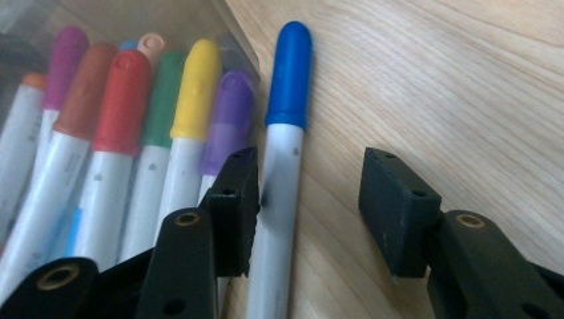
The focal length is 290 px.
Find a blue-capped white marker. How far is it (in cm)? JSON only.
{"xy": [270, 265], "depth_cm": 10.5}
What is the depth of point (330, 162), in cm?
11.9
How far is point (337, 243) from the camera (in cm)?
11.2
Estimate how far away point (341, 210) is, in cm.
11.4
